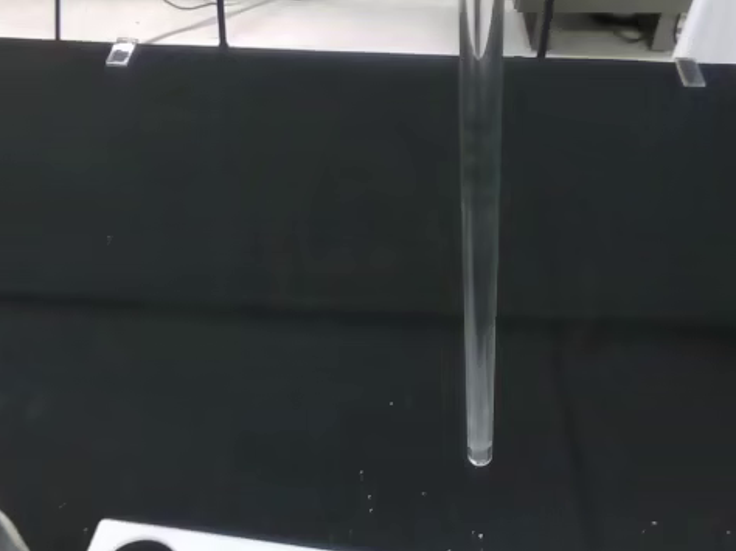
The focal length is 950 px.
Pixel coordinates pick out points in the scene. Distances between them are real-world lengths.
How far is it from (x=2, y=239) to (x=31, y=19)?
6.211 feet

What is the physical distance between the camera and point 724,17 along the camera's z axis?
1.69 metres

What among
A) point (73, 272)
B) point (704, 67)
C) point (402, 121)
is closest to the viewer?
point (73, 272)

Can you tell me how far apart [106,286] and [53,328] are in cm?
4.7

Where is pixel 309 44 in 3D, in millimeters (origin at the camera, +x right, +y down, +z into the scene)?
(-141, -560, 2301)

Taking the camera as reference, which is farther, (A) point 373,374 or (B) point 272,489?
(A) point 373,374

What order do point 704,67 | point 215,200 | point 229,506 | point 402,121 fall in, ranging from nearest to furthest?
point 229,506, point 215,200, point 402,121, point 704,67

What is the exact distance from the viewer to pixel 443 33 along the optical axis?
7.781ft

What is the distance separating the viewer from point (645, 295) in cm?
64.1

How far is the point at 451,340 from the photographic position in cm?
59.7

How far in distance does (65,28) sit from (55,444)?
6.499ft

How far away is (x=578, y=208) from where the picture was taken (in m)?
0.71

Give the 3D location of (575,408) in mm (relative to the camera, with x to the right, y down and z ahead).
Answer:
(122, 79, 562)

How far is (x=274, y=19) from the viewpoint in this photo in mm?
2386

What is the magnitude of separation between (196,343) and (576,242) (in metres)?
0.28

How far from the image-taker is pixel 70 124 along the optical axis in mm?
752

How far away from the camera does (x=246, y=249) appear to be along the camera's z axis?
0.65m

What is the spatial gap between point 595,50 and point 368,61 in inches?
62.31

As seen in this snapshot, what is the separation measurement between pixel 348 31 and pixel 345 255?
5.915 ft

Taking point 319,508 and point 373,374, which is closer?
point 319,508

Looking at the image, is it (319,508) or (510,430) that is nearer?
(319,508)

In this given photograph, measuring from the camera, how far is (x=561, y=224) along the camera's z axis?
69.3cm

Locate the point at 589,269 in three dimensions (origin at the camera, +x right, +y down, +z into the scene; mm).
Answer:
(152, -4, 658)
